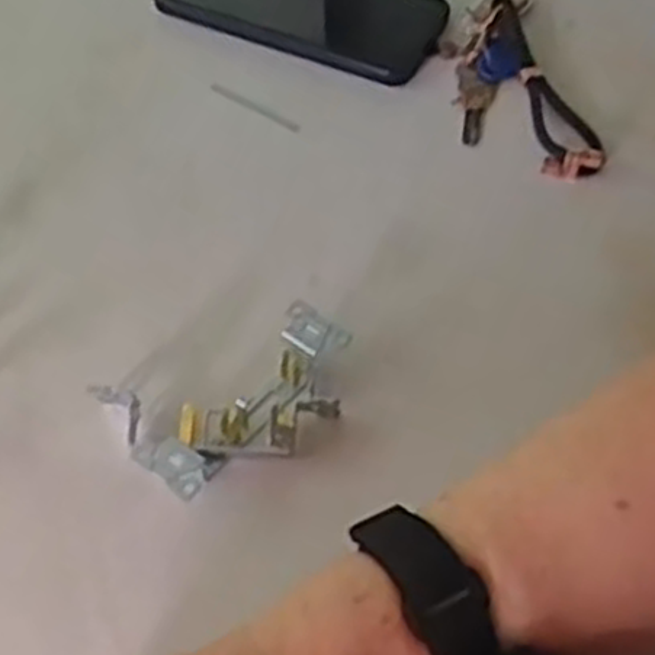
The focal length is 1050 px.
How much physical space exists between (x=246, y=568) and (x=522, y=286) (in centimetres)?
20.4

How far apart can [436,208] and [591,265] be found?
3.27 inches

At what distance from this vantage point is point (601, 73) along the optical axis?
619 millimetres

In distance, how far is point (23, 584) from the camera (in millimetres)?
416

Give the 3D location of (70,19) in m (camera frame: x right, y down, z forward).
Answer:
(-0.157, -0.188, 0.638)

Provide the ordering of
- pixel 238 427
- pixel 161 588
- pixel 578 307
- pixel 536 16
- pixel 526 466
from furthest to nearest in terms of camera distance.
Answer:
pixel 536 16
pixel 578 307
pixel 238 427
pixel 161 588
pixel 526 466

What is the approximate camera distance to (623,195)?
0.545m

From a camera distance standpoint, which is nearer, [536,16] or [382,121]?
[382,121]

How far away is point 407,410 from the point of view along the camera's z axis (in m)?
0.471

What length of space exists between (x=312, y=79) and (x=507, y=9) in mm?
125

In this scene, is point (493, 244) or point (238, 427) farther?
point (493, 244)

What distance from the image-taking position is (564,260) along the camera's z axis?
523mm

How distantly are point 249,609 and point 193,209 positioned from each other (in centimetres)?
21.6

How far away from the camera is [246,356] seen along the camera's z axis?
0.490 meters

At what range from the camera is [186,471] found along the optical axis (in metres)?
0.421

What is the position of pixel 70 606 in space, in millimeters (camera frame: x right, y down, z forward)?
(-101, 110, 411)

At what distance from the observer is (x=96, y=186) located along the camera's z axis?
0.545 metres

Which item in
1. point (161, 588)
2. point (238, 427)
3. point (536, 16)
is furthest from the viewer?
point (536, 16)

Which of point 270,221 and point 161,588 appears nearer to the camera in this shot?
point 161,588

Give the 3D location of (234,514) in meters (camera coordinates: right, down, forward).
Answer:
(-0.038, 0.077, 0.429)

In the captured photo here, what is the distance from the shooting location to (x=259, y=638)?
0.336m

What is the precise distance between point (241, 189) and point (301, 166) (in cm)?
3.6

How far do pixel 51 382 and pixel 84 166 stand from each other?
0.446ft
